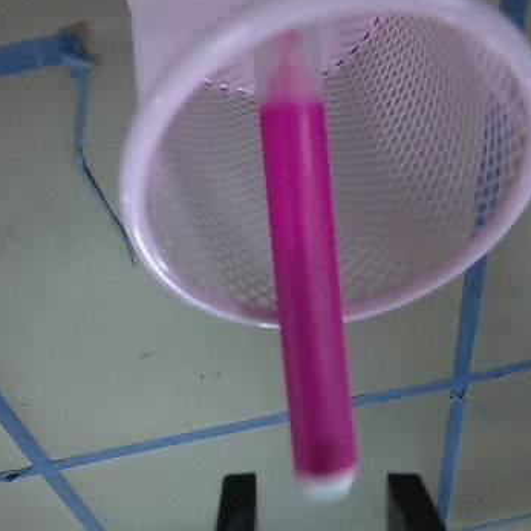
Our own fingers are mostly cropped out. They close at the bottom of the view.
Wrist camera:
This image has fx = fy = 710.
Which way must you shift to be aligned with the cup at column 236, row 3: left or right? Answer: left
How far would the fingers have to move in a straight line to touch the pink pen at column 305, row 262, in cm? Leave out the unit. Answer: 6.4
